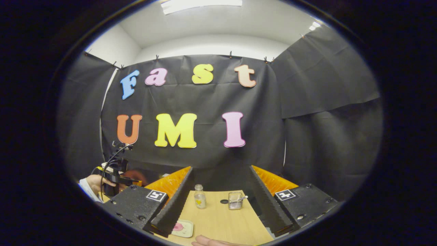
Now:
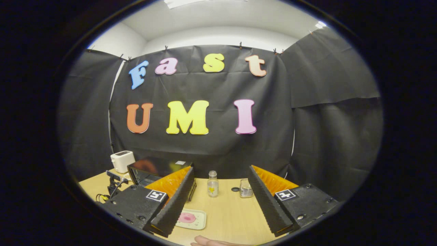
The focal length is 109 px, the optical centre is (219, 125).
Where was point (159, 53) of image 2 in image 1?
[150, 62]
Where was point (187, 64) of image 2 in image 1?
[177, 75]
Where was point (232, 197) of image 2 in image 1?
[220, 209]
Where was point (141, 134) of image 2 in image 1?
[131, 145]
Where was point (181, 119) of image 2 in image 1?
[169, 132]
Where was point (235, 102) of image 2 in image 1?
[223, 115]
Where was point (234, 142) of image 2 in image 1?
[223, 155]
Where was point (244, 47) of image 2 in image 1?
[234, 56]
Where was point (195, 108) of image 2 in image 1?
[183, 121]
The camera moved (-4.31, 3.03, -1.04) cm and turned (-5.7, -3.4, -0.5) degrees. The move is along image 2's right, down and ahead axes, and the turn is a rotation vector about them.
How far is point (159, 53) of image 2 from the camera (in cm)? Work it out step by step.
In image 1: (150, 62)
Lens distortion: too large to triangulate
Estimated depth ~ 78.7 cm
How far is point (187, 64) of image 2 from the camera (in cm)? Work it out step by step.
In image 1: (177, 75)
Lens distortion: too large to triangulate
Estimated depth ~ 84.5 cm
